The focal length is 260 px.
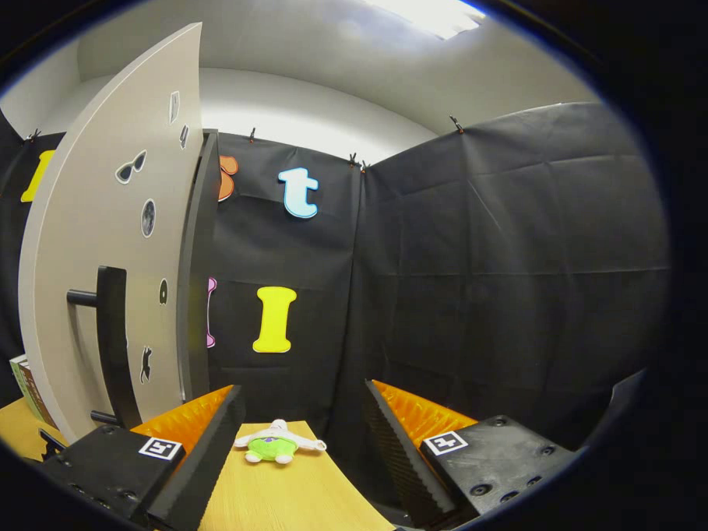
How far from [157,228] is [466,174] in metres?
0.85

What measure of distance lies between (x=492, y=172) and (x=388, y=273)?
570mm

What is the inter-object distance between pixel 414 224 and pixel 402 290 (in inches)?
10.79

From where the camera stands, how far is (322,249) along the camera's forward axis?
1.02 meters

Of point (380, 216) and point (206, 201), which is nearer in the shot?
point (206, 201)

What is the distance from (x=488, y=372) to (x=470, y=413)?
16.2cm

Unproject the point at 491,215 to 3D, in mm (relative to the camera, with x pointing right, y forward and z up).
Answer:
(423, 671, 169)

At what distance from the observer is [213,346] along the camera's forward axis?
75.7 cm

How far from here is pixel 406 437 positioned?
7.9 cm

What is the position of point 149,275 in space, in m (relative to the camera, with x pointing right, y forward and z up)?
(-0.218, 0.207, -0.011)

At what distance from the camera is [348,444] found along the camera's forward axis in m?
0.91

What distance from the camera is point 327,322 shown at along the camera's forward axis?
1.03 meters

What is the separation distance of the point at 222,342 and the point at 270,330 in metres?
0.19

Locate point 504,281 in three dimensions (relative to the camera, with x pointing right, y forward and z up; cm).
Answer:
(43.1, 62.2, -4.6)

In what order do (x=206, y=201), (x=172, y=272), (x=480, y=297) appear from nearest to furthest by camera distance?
(x=172, y=272) < (x=206, y=201) < (x=480, y=297)

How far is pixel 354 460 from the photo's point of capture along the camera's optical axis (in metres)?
0.85

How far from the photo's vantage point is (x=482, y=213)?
0.69m

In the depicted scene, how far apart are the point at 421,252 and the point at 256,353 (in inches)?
29.09

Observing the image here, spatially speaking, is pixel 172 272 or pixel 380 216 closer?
pixel 172 272

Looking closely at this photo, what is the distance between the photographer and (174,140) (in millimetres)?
215

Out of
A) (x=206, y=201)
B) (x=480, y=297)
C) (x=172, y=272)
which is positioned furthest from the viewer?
(x=480, y=297)

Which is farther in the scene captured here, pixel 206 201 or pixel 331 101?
pixel 331 101

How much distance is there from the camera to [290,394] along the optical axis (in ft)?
3.06
